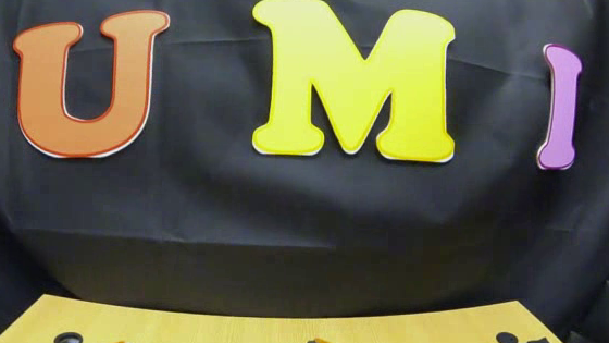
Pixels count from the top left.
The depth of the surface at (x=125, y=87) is 0.511m.
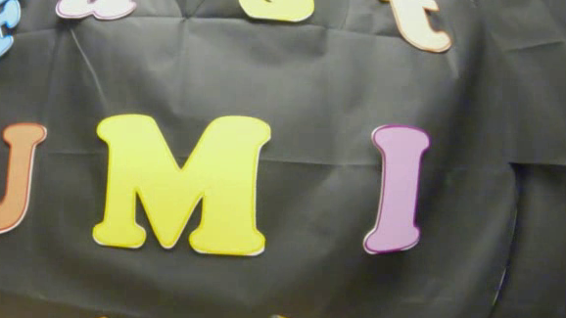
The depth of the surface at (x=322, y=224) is 0.609m.
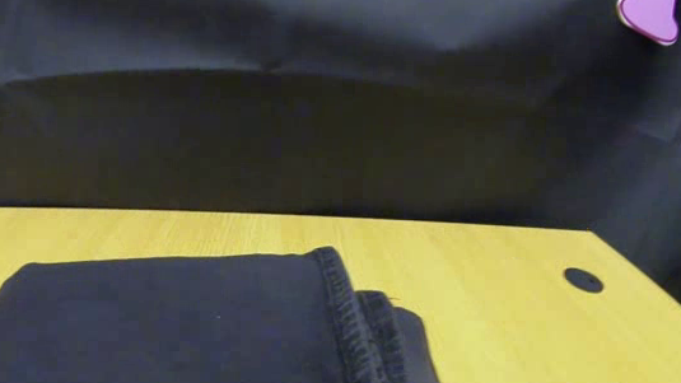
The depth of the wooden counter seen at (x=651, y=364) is 0.255m.
